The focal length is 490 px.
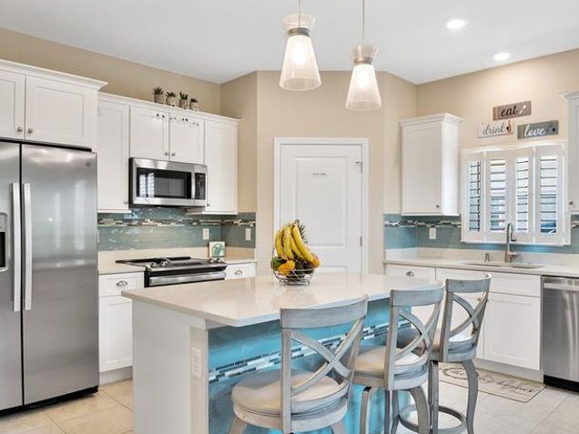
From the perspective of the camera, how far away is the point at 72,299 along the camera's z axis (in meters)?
3.54

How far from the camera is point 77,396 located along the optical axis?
3615 millimetres

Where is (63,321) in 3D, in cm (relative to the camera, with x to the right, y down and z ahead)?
(-161, 75, 350)

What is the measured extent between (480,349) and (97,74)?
13.6ft

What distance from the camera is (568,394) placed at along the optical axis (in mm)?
3649

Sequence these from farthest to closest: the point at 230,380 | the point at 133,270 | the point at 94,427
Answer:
the point at 133,270, the point at 94,427, the point at 230,380

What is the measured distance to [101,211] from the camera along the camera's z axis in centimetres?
410

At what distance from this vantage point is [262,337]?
2.32 meters

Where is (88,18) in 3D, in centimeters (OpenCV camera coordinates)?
(-149, -147, 365)

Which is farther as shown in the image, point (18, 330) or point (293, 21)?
point (18, 330)

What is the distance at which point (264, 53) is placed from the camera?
4.40 m

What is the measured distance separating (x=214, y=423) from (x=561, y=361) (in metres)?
2.90

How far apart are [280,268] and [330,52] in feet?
8.15

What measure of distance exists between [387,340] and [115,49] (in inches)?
139

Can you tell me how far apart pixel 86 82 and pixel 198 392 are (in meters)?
2.65

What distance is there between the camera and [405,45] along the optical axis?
4.17 m

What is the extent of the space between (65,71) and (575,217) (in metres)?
4.55

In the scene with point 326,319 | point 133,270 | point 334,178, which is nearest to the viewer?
point 326,319

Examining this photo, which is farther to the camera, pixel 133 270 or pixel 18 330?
pixel 133 270

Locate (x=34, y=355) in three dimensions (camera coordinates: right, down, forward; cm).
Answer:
(-174, 94, 335)

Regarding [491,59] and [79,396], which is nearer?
[79,396]

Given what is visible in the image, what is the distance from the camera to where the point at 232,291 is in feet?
8.20

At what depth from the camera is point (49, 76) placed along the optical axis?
355cm
